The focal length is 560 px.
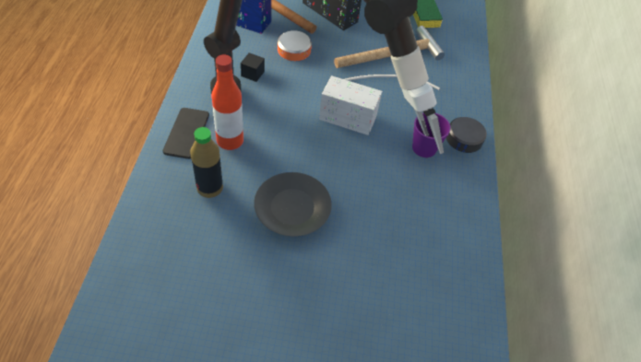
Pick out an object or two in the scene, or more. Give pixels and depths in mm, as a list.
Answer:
- block (252, 67): 1319 mm
- bottle (207, 164): 1051 mm
- can (466, 134): 1250 mm

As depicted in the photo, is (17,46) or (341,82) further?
(17,46)

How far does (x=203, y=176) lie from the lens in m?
1.08

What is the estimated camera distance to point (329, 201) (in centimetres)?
113.6

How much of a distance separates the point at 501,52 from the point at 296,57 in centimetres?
87.2

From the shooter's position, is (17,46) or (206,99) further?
(17,46)

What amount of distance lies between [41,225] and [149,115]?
0.56m

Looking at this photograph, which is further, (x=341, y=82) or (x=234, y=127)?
(x=341, y=82)

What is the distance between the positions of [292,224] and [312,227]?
4.1cm

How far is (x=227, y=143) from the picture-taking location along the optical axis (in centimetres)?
119.9

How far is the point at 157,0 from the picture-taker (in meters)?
2.50

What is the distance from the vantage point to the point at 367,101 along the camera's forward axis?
1.22m

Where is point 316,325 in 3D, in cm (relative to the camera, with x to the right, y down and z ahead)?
(-0.7, 25.7, 99.4)

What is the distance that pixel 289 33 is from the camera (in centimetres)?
141.5

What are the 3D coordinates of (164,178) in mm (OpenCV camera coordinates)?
(-327, -6, 1160)

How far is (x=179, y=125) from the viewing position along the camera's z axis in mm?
1238

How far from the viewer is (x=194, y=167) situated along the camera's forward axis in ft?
3.52

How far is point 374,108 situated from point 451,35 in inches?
17.63
